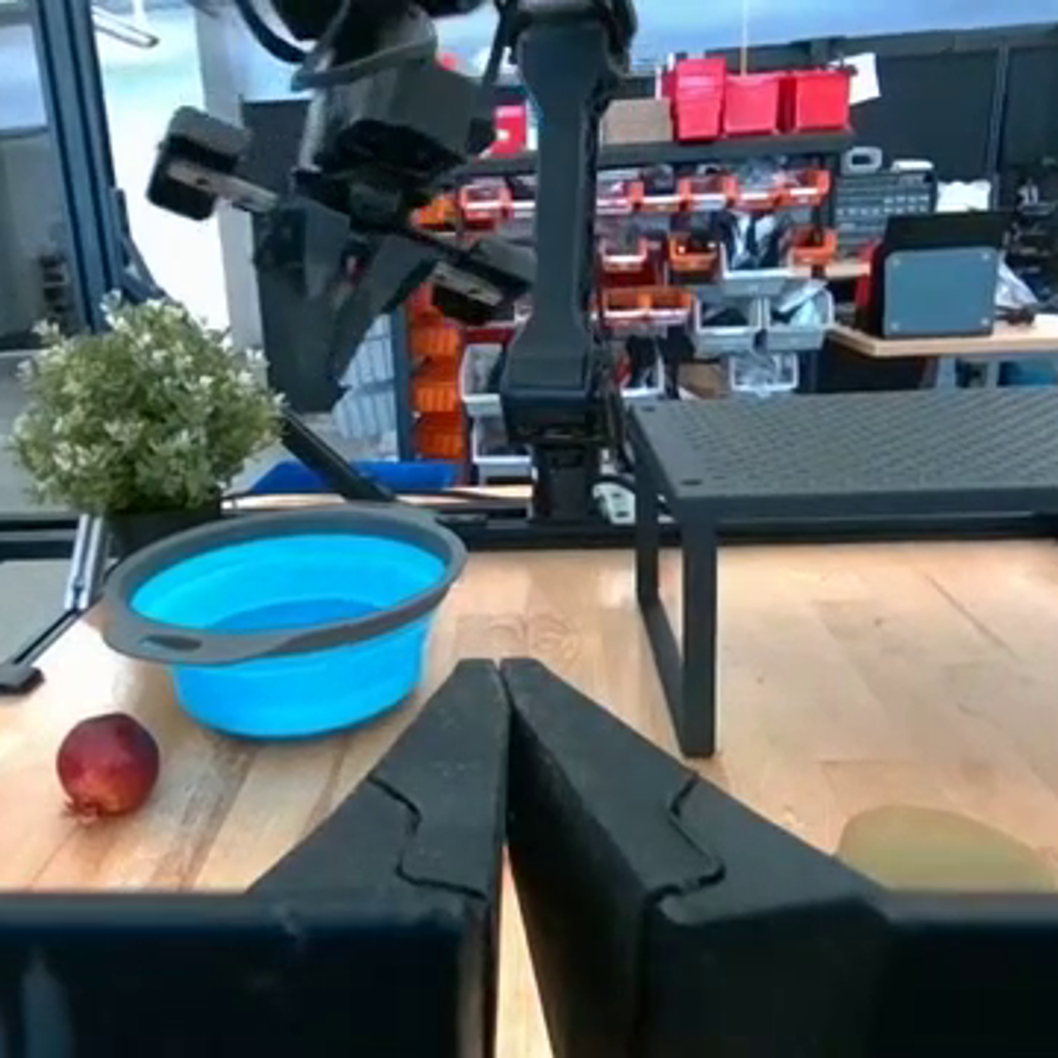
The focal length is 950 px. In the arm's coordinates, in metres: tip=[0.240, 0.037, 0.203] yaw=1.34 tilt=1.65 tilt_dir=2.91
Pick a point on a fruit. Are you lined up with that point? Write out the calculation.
Fruit: at (107, 753)
Where the gripper would land if it went straight down: below the picture
Error right in the picture ≈ -0.162 m
Error up in the picture ≈ 0.297 m
Picture right, in the arm's axes = (cos(yaw), sin(yaw)) = (cos(1.34), sin(1.34)) = (0.229, 0.973)
Picture up, in the arm's axes = (-sin(yaw), cos(yaw)) = (-0.973, 0.229)
Move = error right · picture right + error up · picture up = -0.162 · (0.229, 0.973) + 0.297 · (-0.973, 0.229) = (-0.326, -0.090) m
Target = tip + move = (0.240, 0.037) + (-0.326, -0.090) = (-0.086, -0.053) m
Distance to move = √((-0.326)² + (-0.090)²) = 0.338 m
Lined up (within 0.02 m)? 0.338 ≥ 0.02, so no
